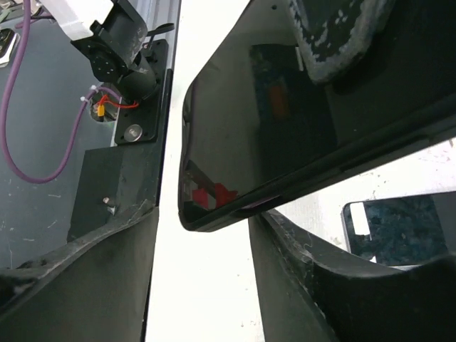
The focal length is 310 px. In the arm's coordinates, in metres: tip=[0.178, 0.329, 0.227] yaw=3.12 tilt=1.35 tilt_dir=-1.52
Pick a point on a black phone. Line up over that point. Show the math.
Black phone: at (407, 229)
Going straight down, the gripper lands at: (200, 208)
Offset right in the image ≈ 0.149 m
Offset up in the image ≈ 0.034 m, after correcting for the viewing angle (in raw pixels, the point is below the landing spot)
Image right, in the arm's axes = (cos(yaw), sin(yaw)) = (cos(3.12), sin(3.12)) = (-1.000, 0.022)
Image up, in the arm's axes = (-sin(yaw), cos(yaw)) = (-0.022, -1.000)
Move = offset right × image right + offset up × image up = 0.149 × (-1.000, 0.022) + 0.034 × (-0.022, -1.000) = (-0.150, -0.031) m
New position = tip + move = (0.178, 0.329) + (-0.150, -0.031) = (0.028, 0.298) m
Distance to move = √((-0.150)² + (-0.031)²) = 0.153 m
Lined up to begin with (within 0.02 m)? 0.153 ≥ 0.02, so no
